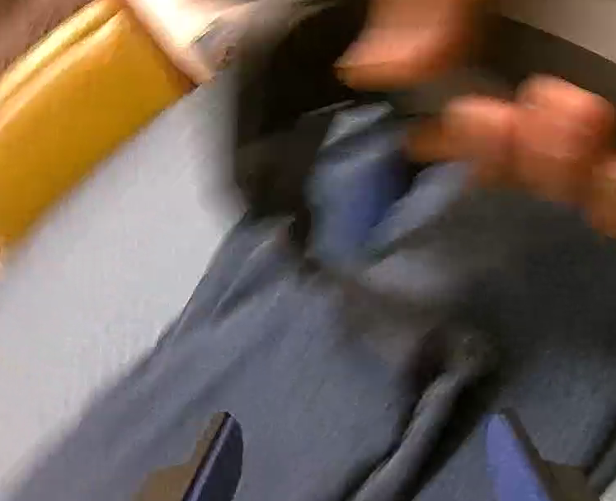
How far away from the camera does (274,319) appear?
0.774ft

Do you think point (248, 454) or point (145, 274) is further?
point (145, 274)

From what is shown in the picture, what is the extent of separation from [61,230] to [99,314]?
585 millimetres

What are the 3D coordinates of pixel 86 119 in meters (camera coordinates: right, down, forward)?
(-0.714, -0.428, 1.498)

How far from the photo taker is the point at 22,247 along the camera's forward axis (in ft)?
3.740

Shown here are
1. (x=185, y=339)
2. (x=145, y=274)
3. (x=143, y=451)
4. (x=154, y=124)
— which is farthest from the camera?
(x=154, y=124)

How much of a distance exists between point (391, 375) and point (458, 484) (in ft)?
0.162

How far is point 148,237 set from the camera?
19.10 inches

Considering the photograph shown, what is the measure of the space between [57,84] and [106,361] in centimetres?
138.3

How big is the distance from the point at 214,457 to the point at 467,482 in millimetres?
74

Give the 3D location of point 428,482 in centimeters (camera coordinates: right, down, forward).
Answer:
(3.4, 6.6, 13.3)

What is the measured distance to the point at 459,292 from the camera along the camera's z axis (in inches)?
7.08

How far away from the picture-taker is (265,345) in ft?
0.737

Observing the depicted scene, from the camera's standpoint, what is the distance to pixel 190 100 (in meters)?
1.279

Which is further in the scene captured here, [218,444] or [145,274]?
[145,274]

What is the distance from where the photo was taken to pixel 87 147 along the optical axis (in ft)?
5.083

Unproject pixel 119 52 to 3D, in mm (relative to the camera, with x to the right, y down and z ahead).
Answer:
(-597, -622, 1440)

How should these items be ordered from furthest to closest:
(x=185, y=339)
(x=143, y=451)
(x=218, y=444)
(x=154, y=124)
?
1. (x=154, y=124)
2. (x=185, y=339)
3. (x=143, y=451)
4. (x=218, y=444)

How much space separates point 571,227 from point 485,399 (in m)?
0.076

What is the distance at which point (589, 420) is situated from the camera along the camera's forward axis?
11.8 centimetres

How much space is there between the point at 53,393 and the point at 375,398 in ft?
0.917

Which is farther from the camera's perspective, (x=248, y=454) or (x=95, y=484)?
(x=95, y=484)

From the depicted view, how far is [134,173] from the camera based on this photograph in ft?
2.775
